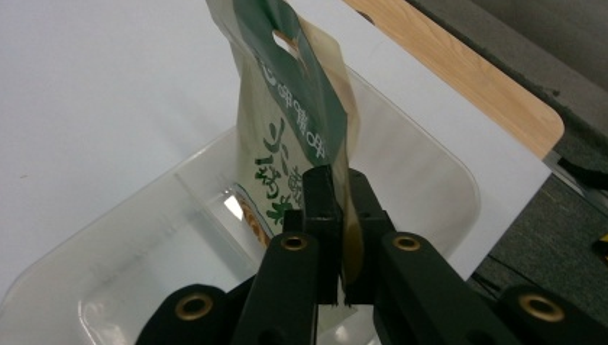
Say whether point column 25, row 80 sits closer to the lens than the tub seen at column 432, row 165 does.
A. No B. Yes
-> A.
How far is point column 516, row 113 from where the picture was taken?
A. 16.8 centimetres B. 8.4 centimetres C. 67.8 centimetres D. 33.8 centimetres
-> D.
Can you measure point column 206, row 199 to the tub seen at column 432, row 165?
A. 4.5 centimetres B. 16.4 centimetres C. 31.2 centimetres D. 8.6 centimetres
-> B.
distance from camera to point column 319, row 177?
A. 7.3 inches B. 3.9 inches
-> B.
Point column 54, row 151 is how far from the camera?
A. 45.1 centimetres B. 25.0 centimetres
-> B.
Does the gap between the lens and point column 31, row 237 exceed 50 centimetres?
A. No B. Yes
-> A.
